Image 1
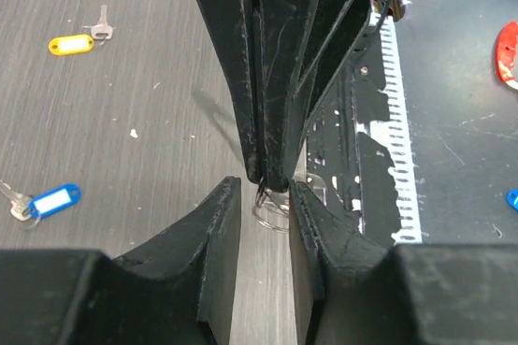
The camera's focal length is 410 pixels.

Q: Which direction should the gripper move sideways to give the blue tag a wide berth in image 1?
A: Right
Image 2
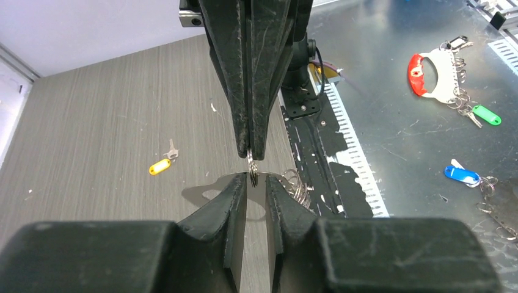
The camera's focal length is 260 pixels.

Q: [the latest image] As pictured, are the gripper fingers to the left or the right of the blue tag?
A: Left
